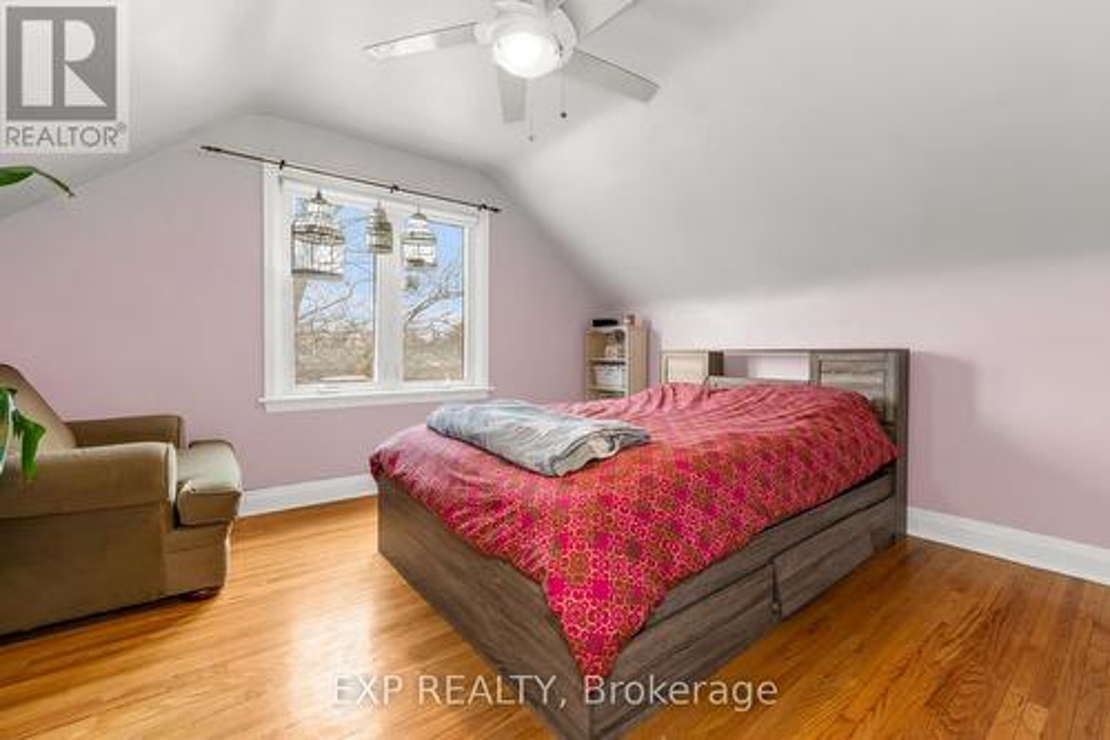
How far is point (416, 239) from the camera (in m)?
3.184
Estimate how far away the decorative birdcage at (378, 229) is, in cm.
308.8
